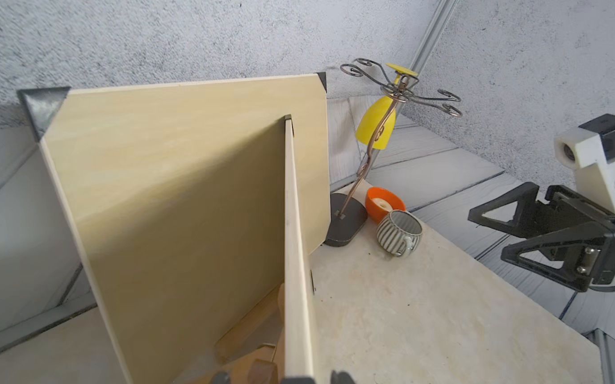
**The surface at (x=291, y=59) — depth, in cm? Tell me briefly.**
Along the camera's viewing axis, the surface at (x=291, y=59) is 51.6 centimeters out.

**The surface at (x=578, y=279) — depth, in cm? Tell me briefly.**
Along the camera's viewing axis, the surface at (x=578, y=279) is 31.7 centimeters out.

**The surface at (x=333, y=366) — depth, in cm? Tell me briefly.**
Along the camera's viewing axis, the surface at (x=333, y=366) is 46.2 centimeters out.

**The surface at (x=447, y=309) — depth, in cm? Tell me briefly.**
Along the camera's viewing axis, the surface at (x=447, y=309) is 66.3 centimeters out.

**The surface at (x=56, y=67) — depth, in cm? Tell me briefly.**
Along the camera's viewing axis, the surface at (x=56, y=67) is 26.1 centimeters out.

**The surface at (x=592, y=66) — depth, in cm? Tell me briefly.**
Along the camera's viewing axis, the surface at (x=592, y=66) is 75.2 centimeters out.

